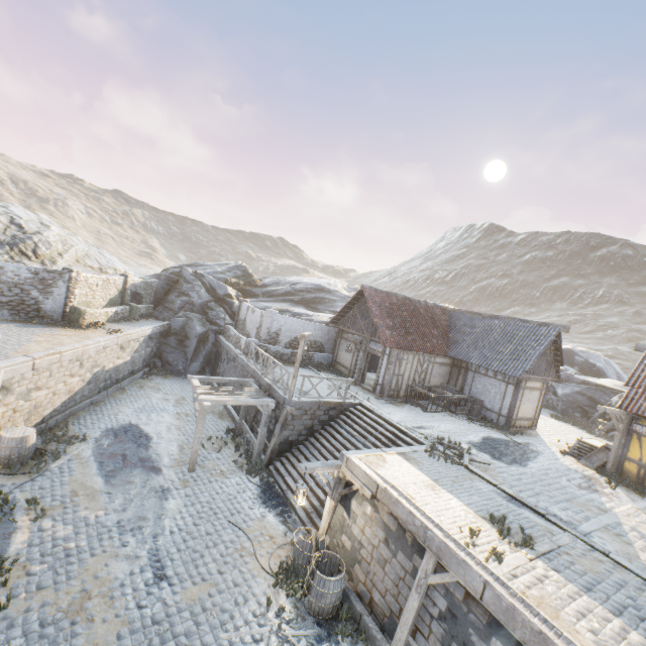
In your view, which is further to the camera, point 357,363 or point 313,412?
point 357,363

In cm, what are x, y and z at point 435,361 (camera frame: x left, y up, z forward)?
(-682, -235, 1956)

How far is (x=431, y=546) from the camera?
7.34 m

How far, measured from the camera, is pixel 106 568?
8297mm

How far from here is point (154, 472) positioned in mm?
12484

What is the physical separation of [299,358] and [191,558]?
7650 mm

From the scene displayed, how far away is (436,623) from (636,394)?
43.1ft

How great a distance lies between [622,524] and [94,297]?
27.4 meters

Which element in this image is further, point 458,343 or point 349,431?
point 458,343

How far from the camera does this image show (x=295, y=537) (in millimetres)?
10805

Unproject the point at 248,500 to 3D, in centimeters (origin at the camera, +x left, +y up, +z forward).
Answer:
(279, -665, 1213)

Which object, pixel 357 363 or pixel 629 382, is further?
pixel 357 363

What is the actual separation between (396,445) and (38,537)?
1163 cm

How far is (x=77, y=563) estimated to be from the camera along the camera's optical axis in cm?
825

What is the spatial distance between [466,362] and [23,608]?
2025 centimetres

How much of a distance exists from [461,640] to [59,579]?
9.23m

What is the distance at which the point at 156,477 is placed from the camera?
1222 cm

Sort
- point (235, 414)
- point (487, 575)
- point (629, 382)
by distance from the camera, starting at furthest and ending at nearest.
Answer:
point (235, 414) → point (629, 382) → point (487, 575)

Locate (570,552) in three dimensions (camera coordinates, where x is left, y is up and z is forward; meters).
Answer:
(-6.02, -5.58, 7.85)

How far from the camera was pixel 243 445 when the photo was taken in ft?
52.1

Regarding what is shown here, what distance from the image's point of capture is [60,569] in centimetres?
801

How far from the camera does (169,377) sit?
23.5 metres

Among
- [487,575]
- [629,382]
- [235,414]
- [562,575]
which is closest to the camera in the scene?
[487,575]
